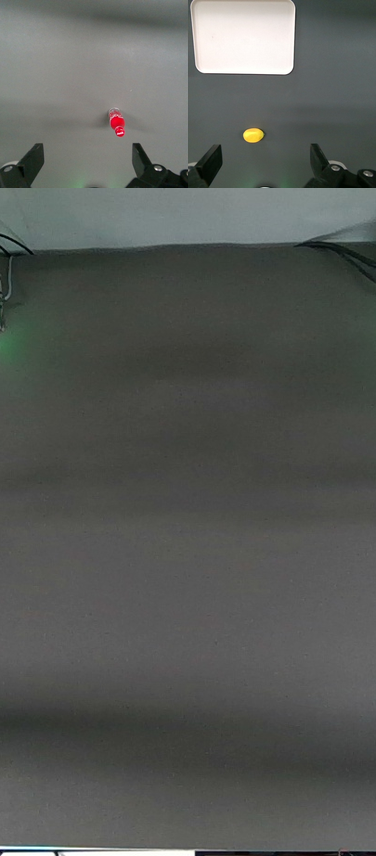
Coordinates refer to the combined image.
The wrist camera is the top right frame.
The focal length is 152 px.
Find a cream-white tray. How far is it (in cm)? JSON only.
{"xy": [243, 37], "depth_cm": 56.9}
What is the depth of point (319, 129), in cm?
62.8
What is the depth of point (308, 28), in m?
0.556
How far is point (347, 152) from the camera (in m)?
0.642
